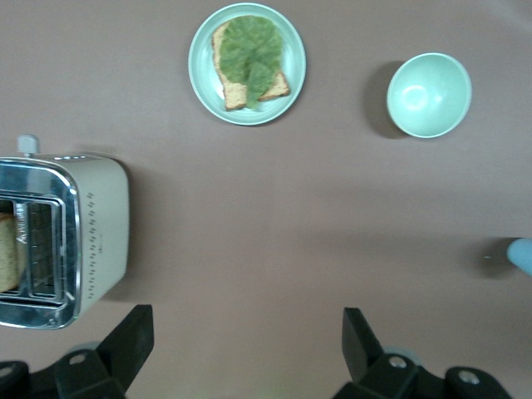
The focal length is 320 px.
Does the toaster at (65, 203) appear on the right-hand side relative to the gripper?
no
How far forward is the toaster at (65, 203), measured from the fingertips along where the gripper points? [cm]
The toaster at (65, 203) is 28 cm ahead.
